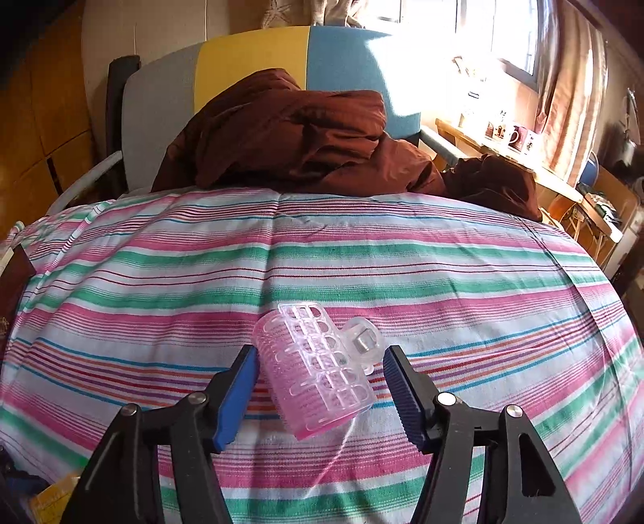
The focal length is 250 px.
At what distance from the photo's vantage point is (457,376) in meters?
0.13

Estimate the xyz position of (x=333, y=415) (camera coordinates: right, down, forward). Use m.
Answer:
(0.005, 0.056, 0.094)

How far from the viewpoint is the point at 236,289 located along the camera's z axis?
0.17m

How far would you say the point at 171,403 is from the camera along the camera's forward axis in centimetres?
11.3

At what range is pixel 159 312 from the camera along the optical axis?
0.16 metres

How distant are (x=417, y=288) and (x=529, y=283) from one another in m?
0.14

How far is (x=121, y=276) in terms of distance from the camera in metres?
0.17

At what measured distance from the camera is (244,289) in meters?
0.17

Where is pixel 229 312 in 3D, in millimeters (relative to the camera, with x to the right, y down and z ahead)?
(-62, 19, 160)

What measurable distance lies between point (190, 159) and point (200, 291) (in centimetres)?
24.7

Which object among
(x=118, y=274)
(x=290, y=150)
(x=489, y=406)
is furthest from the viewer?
(x=290, y=150)

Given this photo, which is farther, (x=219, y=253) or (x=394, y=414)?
(x=219, y=253)

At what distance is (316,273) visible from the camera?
7.36 inches

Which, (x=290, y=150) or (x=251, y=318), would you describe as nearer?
(x=251, y=318)

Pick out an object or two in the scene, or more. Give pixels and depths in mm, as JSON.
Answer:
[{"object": "pink plastic hair roller", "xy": [318, 367], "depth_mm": 106}]

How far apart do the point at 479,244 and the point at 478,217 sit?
6.7 centimetres

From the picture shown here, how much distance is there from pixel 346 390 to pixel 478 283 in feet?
0.53

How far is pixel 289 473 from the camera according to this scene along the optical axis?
0.10 meters
